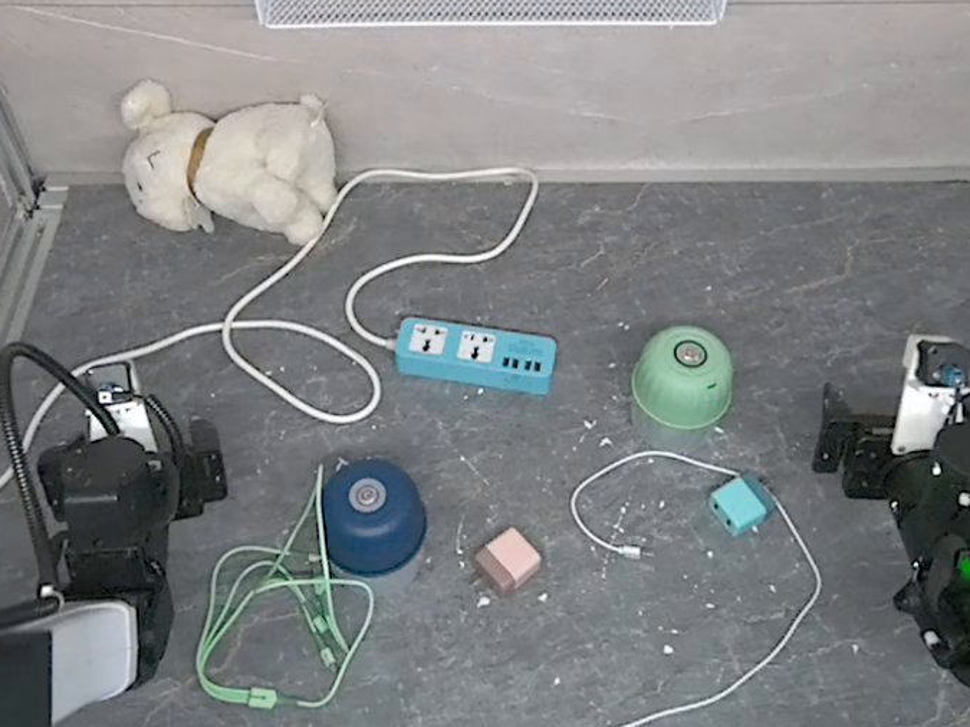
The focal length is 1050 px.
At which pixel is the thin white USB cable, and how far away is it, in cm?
(796, 533), 94.6 cm
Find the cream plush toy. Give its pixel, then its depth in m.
(282, 184), 1.107 m
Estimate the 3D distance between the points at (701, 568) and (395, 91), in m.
0.602
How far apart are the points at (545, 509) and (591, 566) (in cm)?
6.8
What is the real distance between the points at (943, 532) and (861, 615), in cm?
22.1
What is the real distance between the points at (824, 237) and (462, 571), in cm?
56.9
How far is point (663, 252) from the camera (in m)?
1.168
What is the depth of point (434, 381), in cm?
104.8
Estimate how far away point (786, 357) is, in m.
1.079
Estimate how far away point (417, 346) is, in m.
1.048
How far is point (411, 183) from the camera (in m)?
1.229
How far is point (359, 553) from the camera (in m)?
0.866
